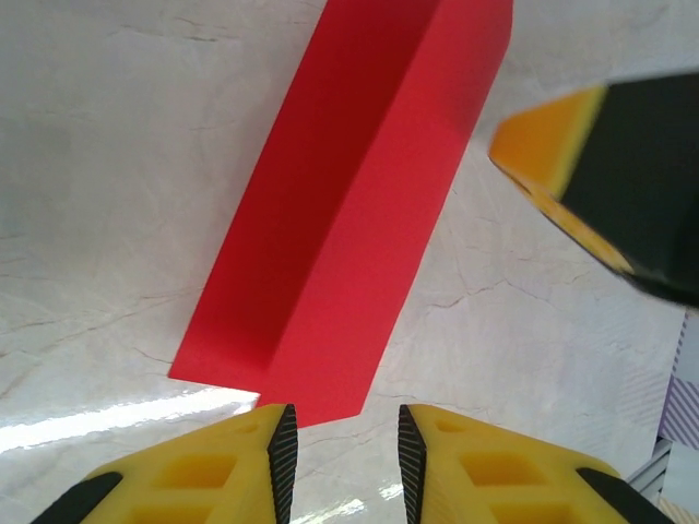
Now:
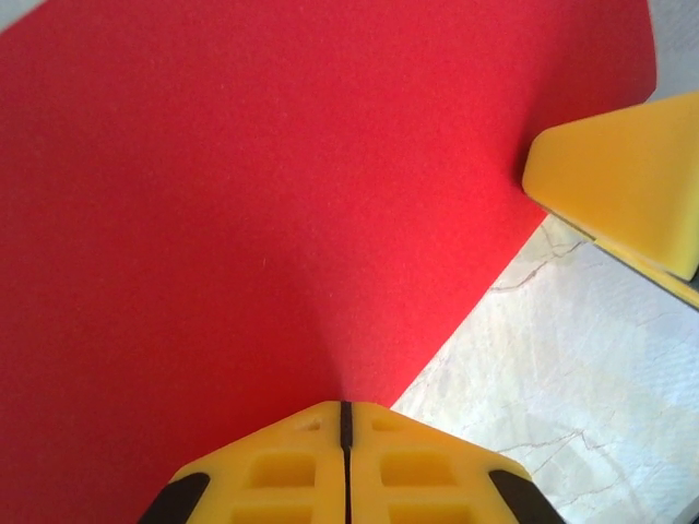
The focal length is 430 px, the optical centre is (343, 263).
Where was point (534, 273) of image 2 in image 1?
[457, 301]
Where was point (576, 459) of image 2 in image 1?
hidden
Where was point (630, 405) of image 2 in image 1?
[519, 400]
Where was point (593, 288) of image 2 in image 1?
[490, 316]
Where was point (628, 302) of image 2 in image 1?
[512, 329]
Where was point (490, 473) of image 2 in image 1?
on the gripper
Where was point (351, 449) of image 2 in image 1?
on the gripper
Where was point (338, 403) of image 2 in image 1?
on the gripper
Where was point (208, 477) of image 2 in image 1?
on the gripper
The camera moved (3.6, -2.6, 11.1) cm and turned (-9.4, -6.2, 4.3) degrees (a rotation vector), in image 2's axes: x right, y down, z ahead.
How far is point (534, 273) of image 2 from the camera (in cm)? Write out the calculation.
Same point in image 1: (457, 301)
Lens distortion: small
Without the rotation = (457, 301) rotated by (9.4, 6.2, -4.3) degrees = (509, 220)
Disparity in y = 220 - 273 = -53 px
Pixels from centre = 220 - 263 = -43 px
Depth = (focal length * move down - pixels from centre * move ahead) / disparity = (430 * (-2.6) - (-43) * 11.1) / (-53) = (-1118 - (-477.3)) / (-53) = -640.7 / (-53) = 12.1 cm
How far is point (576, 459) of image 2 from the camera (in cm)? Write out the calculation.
Same point in image 1: hidden, so can't triangulate
Depth by eye: about 17.3 cm
